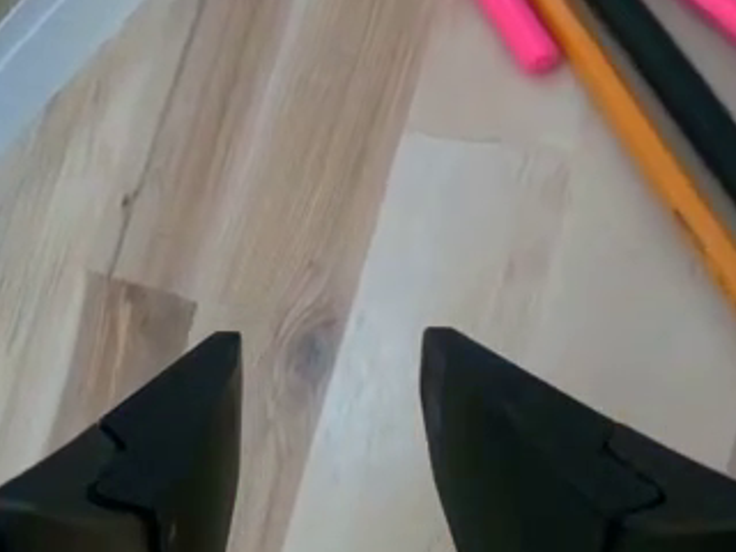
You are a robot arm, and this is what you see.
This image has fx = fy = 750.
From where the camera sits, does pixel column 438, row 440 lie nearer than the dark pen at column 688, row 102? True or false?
True.
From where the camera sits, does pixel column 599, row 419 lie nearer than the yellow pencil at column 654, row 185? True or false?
True.
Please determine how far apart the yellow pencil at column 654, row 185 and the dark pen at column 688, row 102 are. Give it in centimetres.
About 2.0 centimetres.
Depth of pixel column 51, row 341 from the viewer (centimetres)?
About 21.8 centimetres.
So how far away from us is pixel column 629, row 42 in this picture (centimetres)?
About 18.3 centimetres.
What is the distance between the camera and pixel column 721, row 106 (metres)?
About 0.174 metres.
